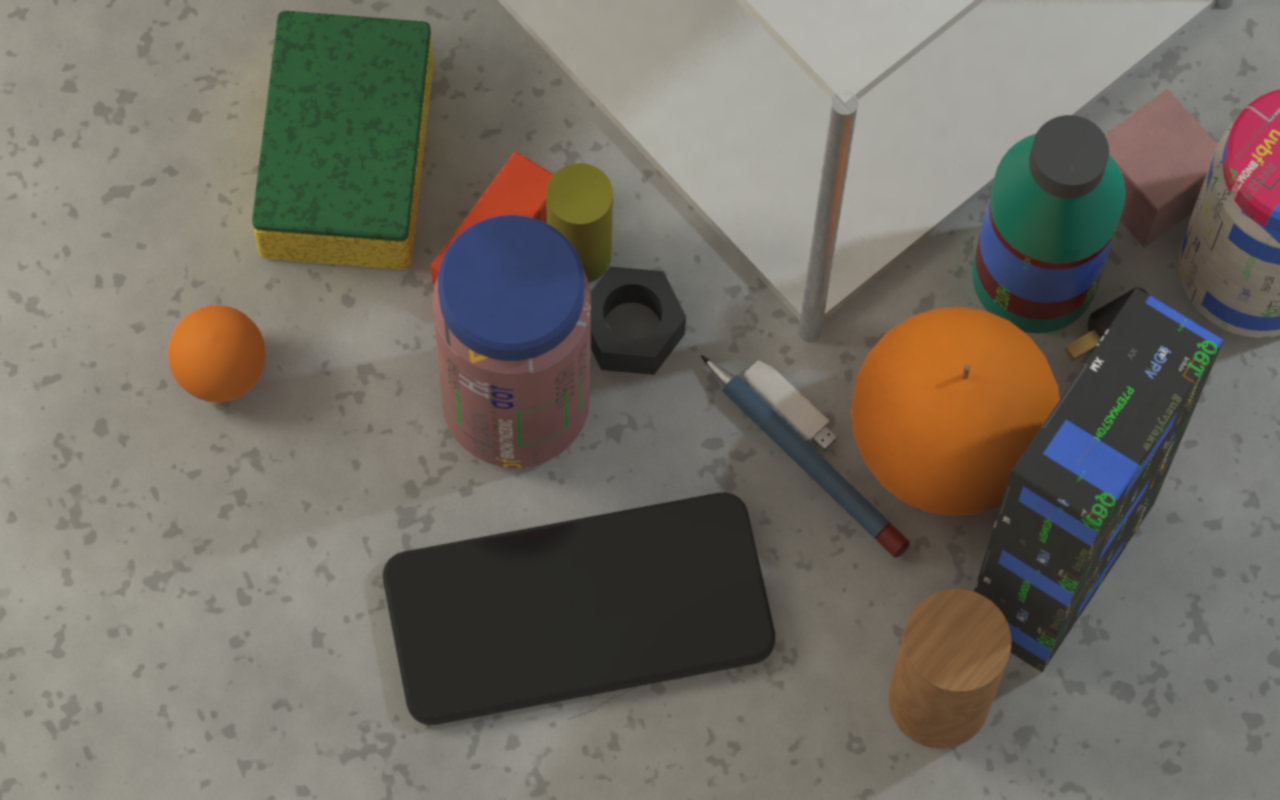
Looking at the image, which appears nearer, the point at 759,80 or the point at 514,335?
the point at 514,335

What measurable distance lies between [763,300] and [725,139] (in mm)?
73

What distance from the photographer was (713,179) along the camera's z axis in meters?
1.613

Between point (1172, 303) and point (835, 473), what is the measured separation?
6.47 inches

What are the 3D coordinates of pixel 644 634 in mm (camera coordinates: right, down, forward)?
(2, 94, 1540)

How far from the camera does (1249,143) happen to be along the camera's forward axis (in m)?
1.500

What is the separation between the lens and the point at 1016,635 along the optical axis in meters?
1.526

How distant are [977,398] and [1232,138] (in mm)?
143

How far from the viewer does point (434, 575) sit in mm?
1547

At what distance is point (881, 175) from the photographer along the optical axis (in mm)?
1615

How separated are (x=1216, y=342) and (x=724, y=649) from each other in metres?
0.254

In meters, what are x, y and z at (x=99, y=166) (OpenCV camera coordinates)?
(-0.229, -0.099, 1.619)

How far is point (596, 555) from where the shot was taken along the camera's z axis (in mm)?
1551

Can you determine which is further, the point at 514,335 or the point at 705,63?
the point at 705,63

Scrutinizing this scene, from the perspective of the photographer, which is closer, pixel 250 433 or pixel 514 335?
pixel 514 335

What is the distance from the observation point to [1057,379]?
1591 mm

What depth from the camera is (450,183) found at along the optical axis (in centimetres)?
161.8
